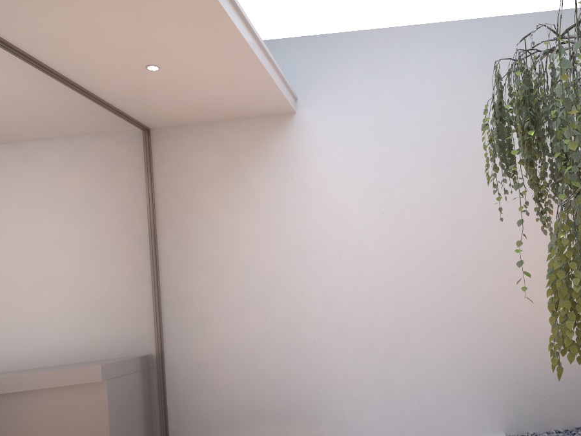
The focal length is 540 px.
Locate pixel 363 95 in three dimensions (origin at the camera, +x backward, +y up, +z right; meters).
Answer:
(-4.28, 0.95, 0.54)

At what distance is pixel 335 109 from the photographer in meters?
4.31

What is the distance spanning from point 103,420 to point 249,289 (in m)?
1.24

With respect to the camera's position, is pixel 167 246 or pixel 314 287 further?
pixel 167 246

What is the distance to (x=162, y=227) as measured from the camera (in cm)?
449

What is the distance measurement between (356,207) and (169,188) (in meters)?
1.42

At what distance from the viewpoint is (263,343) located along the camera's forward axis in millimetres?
4183

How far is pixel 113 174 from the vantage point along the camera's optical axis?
13.3ft

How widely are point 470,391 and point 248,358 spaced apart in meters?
1.67

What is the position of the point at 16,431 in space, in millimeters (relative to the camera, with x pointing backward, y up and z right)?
(-2912, -1004, -1222)

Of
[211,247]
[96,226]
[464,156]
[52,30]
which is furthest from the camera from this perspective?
[211,247]

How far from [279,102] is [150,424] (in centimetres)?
241

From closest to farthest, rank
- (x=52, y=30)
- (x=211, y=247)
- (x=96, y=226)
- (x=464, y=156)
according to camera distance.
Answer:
(x=52, y=30) < (x=96, y=226) < (x=464, y=156) < (x=211, y=247)

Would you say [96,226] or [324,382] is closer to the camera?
[96,226]

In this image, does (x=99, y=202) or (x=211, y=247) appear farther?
(x=211, y=247)

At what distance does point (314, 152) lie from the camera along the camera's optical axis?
4304 mm

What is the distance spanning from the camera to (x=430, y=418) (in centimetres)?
381

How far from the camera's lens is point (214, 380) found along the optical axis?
4.23 meters

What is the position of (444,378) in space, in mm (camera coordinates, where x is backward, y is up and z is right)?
(-3825, -1188, 1124)

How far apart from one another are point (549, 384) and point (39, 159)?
11.6ft

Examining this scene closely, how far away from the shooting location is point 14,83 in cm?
327

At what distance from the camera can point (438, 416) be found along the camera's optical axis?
3799mm

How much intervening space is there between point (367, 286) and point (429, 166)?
1025mm
